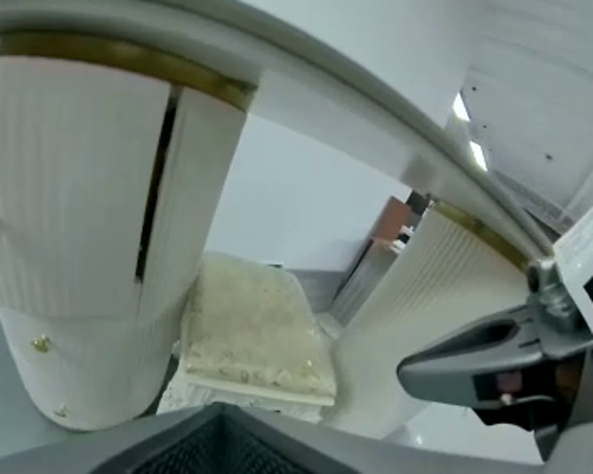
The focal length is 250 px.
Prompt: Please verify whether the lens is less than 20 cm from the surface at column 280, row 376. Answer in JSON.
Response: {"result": false}

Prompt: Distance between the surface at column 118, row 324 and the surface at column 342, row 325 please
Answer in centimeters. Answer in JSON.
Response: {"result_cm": 189.5}

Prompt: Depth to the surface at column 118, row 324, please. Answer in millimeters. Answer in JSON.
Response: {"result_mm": 264}

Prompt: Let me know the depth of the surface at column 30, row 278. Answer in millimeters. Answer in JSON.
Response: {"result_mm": 136}

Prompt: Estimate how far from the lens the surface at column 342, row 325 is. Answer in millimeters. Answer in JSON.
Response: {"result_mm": 1963}

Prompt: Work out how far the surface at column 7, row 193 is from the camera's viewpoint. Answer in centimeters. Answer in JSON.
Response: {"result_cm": 10.7}

